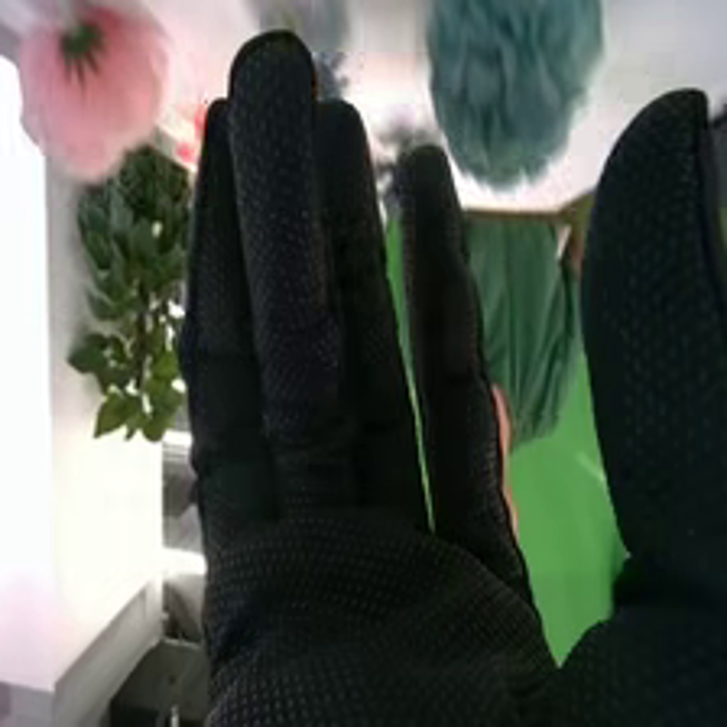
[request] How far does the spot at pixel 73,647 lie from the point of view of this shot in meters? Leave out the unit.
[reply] 2.33
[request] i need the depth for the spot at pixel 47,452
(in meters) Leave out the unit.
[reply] 2.20
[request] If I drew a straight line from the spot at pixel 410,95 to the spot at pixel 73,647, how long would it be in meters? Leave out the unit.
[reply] 3.09
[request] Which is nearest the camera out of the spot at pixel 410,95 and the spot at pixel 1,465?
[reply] spot at pixel 410,95
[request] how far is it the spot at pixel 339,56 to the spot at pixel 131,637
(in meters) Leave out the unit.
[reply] 3.33
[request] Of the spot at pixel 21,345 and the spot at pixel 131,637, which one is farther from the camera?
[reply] spot at pixel 131,637
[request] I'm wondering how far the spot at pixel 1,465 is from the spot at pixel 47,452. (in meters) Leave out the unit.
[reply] 0.25
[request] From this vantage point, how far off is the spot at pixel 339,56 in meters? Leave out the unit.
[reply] 0.14
